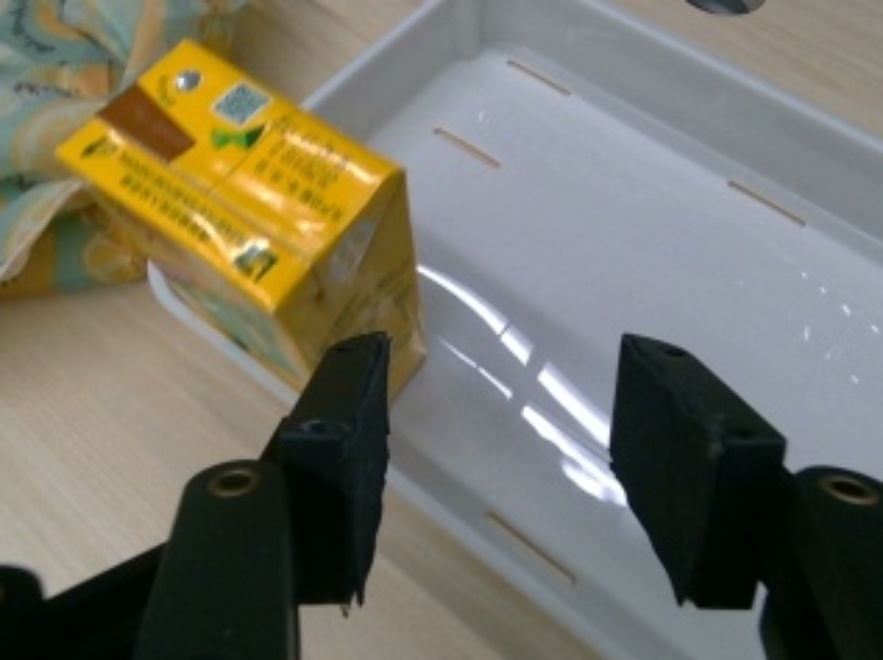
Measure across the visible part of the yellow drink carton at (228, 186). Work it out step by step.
Real span ≈ 10.4 cm
Endpoints: (116, 99), (421, 336)
Apparent span = √((421 − 116)² + (336 − 99)²) = 386 px
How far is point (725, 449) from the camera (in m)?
0.07
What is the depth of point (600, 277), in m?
0.24
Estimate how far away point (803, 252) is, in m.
0.24
